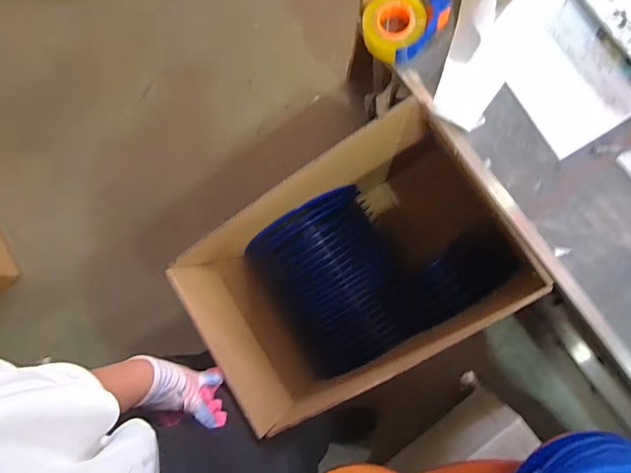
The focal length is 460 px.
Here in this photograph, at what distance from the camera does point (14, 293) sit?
1.483 m

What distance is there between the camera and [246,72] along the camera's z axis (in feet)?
4.926

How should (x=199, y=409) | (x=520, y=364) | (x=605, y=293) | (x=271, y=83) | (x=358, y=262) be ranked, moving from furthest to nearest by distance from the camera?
(x=271, y=83) > (x=520, y=364) > (x=358, y=262) > (x=605, y=293) > (x=199, y=409)

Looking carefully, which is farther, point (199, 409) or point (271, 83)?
point (271, 83)

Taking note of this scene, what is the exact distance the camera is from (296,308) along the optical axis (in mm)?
1051

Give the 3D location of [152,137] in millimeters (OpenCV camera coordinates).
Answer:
(-532, -325, 1537)

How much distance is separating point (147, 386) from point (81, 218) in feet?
3.785

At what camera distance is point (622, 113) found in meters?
0.880

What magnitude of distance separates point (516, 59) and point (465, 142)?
0.672 feet

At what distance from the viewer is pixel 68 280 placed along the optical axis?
59.34 inches

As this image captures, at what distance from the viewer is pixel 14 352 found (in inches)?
57.73

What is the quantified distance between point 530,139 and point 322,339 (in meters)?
0.621

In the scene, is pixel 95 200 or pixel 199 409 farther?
pixel 95 200

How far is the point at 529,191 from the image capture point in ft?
2.872

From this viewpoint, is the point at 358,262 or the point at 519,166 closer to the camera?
the point at 519,166

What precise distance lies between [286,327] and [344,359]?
0.152 metres

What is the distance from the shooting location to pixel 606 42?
0.880 metres

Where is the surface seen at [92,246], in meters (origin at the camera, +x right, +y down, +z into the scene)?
(-0.713, 0.033, 1.522)

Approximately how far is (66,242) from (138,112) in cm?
48.3

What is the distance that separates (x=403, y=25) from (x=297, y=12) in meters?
0.715

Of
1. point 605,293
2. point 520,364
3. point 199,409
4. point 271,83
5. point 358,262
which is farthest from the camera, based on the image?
point 271,83

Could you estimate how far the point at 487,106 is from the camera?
90.3 centimetres

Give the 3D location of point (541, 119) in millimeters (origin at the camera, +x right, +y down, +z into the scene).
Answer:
(460, -238, 899)
